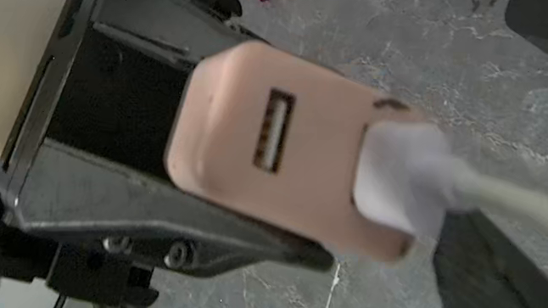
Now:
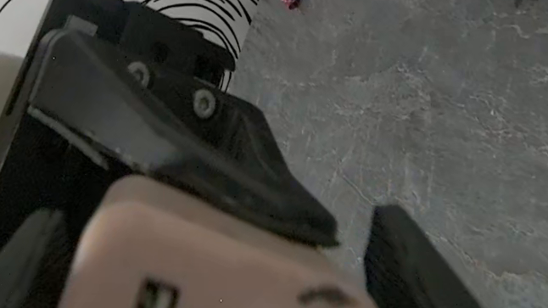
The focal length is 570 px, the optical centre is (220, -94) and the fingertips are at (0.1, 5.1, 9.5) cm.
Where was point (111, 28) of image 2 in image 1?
out of view
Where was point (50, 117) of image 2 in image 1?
[116, 29]
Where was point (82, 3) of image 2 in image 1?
out of view
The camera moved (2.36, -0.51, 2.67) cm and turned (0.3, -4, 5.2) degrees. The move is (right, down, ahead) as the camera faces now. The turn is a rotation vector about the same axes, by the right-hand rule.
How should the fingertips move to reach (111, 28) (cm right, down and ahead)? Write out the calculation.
Same point in image 1: out of view, so can't triangulate
Depth by eye ≈ 17.5 cm
Right of the camera ≈ -3.3 cm
Down from the camera ≈ 3.5 cm
Offset = (right, down, depth) − fingertips = (-3.3, 3.5, 17.5) − (0.1, 5.1, 9.5) = (-3.4, -1.6, 8.0) cm
Is that point where the fingertips would close? no
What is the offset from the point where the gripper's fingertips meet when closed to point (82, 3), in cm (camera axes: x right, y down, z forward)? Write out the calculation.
Same point in image 1: out of view, so can't triangulate
Depth by eye ≈ 17.1 cm
Right of the camera ≈ -4.1 cm
Down from the camera ≈ 2.7 cm
Offset = (right, down, depth) − fingertips = (-4.1, 2.7, 17.1) − (0.1, 5.1, 9.5) = (-4.2, -2.4, 7.6) cm
Is that point where the fingertips would close? no
